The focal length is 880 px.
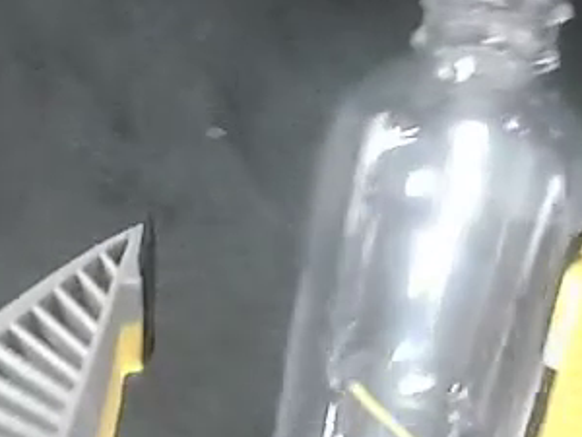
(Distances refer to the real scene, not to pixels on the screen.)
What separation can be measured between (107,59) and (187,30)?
18 mm

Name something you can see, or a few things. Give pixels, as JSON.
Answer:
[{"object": "clear uncapped bottle", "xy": [433, 282]}]

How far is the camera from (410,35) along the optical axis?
14.7 cm

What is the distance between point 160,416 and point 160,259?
41mm

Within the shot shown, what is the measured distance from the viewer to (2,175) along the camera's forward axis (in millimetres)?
184

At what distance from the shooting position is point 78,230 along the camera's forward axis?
18.5cm

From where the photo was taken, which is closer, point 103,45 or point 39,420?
point 39,420

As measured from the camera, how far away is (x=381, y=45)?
0.149 metres

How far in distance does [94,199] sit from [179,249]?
21 millimetres

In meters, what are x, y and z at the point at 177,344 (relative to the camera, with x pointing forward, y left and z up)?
(0.192, 0.024, -0.027)

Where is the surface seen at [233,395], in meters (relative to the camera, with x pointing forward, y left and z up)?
(0.193, 0.012, -0.038)

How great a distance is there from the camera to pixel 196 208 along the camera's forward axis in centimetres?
17.4

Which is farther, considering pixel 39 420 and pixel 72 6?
pixel 72 6

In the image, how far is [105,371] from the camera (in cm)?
10.7

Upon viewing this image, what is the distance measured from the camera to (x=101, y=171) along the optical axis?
0.176m

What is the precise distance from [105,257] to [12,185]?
0.242ft

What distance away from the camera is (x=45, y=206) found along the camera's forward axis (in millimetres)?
184
